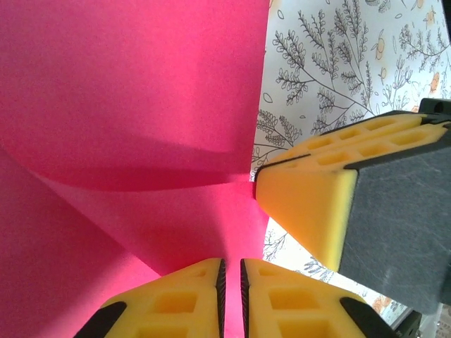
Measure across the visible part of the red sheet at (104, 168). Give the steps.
True size ≈ 8.5 cm
Edge pixels: (27, 168), (249, 168)
Size in the image = 249 - 27 = 222 px
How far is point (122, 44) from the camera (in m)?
0.09
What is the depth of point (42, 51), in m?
0.07
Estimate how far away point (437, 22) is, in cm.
23.9
